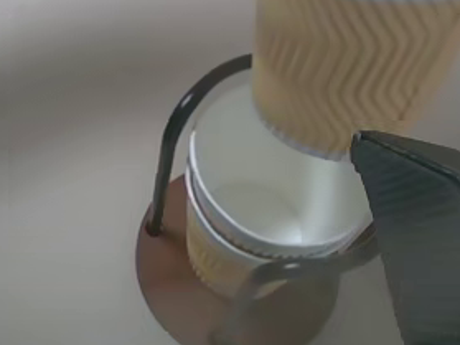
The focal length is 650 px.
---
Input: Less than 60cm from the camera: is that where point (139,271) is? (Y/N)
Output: Y
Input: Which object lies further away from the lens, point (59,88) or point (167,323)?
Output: Point (59,88) lies farther out.
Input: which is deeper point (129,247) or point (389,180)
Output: Point (129,247), by depth.
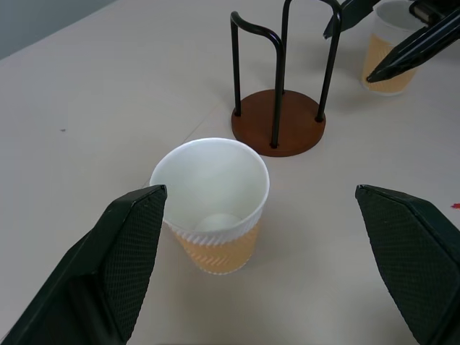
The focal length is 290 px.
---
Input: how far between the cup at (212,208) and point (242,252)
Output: About 6cm apart.
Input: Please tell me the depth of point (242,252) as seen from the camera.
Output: Looks like 20cm.
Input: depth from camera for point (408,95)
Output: That's 34cm.
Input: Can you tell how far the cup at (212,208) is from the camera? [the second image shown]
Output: Looks like 24cm.
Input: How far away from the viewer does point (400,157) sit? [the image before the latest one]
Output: Close to 10cm.
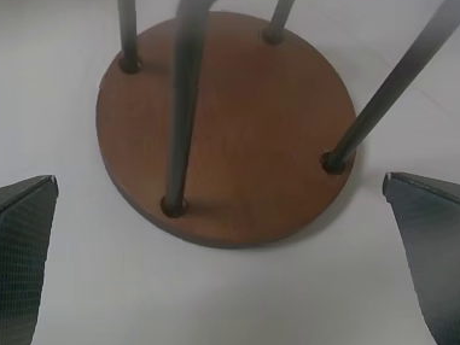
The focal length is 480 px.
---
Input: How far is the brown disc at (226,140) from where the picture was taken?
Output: Close to 19cm.
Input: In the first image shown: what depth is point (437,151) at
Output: Its depth is about 9cm.
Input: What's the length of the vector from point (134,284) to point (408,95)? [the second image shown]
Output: roughly 38cm
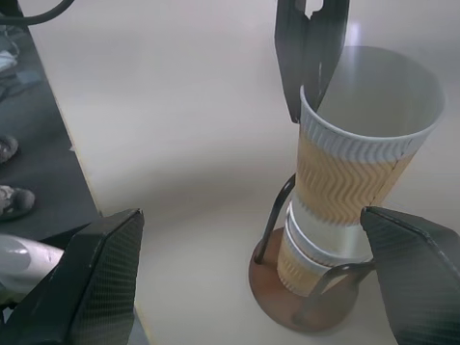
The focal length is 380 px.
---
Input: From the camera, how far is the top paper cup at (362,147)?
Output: I'd say 18cm.
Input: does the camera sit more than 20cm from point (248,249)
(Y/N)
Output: Y
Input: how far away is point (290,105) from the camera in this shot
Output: Roughly 20cm from the viewpoint.
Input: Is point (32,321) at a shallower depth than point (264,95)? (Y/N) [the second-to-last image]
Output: Y
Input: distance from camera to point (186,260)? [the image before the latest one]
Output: It's roughly 18cm from the lens.
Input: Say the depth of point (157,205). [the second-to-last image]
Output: 18cm from the camera.
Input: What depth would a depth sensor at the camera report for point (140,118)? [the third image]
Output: Roughly 19cm.
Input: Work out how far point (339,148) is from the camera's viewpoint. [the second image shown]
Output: I'd estimate 30cm.
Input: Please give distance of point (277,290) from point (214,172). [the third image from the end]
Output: Looks like 10cm.
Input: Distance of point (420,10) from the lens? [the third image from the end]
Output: It's 22cm away.
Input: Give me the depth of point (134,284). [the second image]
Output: Roughly 7cm.
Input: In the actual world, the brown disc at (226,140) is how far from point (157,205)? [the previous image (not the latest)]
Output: I get 4cm.
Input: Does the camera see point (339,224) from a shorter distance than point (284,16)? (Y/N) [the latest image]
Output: N
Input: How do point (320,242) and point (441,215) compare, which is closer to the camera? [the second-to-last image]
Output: The nearer one is point (441,215).
